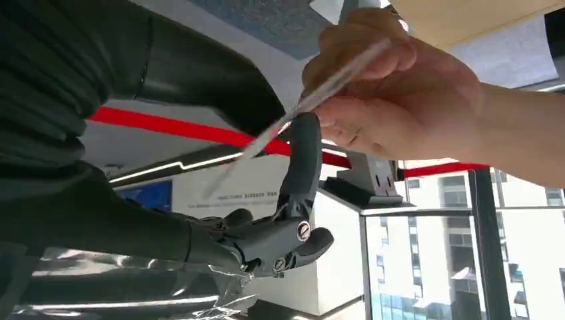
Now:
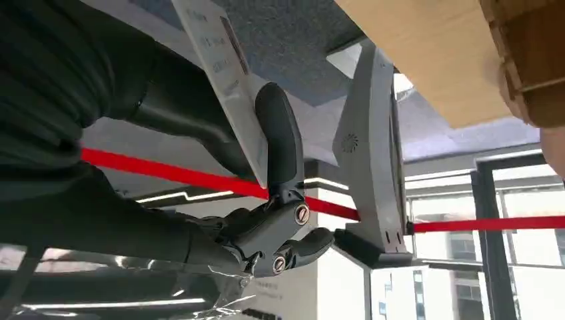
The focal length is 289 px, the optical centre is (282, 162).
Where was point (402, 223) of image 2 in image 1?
[393, 170]
